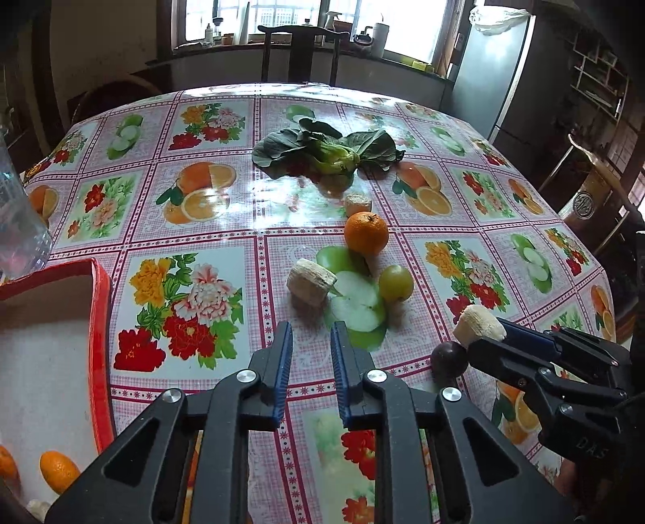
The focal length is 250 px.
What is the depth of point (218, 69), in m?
0.97
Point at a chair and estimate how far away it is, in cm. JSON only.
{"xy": [300, 53], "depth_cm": 92.4}
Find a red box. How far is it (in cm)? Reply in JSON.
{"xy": [101, 323], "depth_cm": 11.3}
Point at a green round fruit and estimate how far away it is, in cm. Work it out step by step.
Position in the image: (396, 283)
Edges: (388, 266), (402, 302)
Span in the image = sqrt((402 - 388)^2 + (302 - 266)^2) = 39 px
True span ≈ 2.7 cm
Depth = focal length * true span / span in the image = 250 * 2.7 / 39 = 17.3 cm
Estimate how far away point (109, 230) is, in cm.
18.0
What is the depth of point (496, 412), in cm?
12.2
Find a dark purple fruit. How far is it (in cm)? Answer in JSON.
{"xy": [450, 359], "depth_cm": 13.2}
